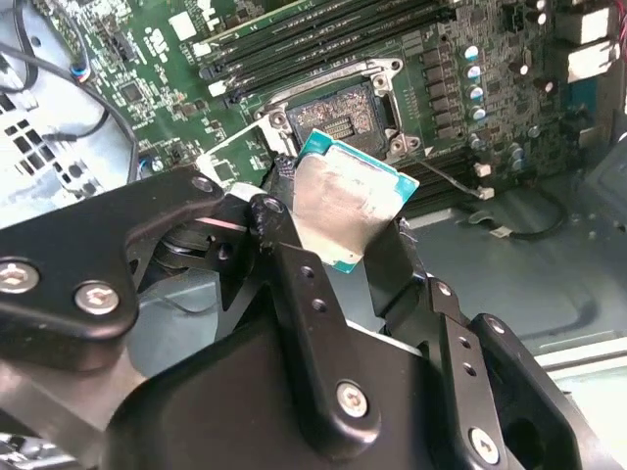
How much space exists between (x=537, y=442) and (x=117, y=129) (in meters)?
0.303

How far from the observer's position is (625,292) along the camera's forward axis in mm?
201

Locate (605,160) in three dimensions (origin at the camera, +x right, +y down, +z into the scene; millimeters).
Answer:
(177, -44, 232)

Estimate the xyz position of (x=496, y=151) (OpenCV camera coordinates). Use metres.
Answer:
(0.134, -0.059, 0.280)

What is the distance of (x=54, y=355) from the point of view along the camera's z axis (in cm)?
5.6

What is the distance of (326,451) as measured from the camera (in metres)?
0.058

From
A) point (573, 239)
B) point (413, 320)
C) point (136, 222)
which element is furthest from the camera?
point (573, 239)

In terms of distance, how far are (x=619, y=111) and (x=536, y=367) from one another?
8.26 inches

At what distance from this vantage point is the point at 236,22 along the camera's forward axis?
233 millimetres

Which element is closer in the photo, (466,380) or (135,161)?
(466,380)

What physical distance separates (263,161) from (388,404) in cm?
23.3

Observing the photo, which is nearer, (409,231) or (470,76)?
(409,231)

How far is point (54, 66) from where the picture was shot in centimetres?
23.6

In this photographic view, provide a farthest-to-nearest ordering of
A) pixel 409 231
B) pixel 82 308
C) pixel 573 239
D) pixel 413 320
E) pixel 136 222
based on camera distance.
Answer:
pixel 573 239 > pixel 409 231 > pixel 413 320 > pixel 136 222 > pixel 82 308

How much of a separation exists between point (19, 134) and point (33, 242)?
0.262 m

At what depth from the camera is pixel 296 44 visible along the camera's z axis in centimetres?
23.8

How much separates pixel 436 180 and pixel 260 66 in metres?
0.151

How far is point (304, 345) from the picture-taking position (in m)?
0.068

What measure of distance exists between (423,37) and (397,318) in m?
0.192

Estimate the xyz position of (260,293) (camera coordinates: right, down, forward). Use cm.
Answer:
(-1.2, 1.4, 9.2)

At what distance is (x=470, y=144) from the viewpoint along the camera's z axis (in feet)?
0.893

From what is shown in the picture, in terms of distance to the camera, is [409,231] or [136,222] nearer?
[136,222]

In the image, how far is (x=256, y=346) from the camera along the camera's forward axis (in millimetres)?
71
